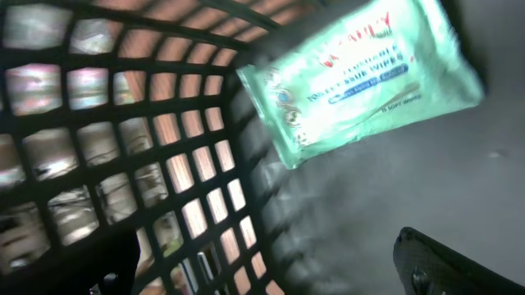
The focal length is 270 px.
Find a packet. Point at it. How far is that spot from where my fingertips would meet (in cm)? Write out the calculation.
Where the fingertips would meet: at (261, 242), depth ≈ 9.5 cm
Packet: at (378, 74), depth ≈ 15.9 cm
Forward = object depth − fingertip depth = 15.9 − 9.5 = 6.4 cm
Right of the fingertips ≈ 6.9 cm
Down from the fingertips ≈ -7.7 cm
Total distance = √(forward² + right² + down²) = √(6.4² + 6.9² + (-7.7)²) = 12.2 cm
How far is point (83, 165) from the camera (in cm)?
14.2
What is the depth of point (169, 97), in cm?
18.4
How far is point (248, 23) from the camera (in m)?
0.17
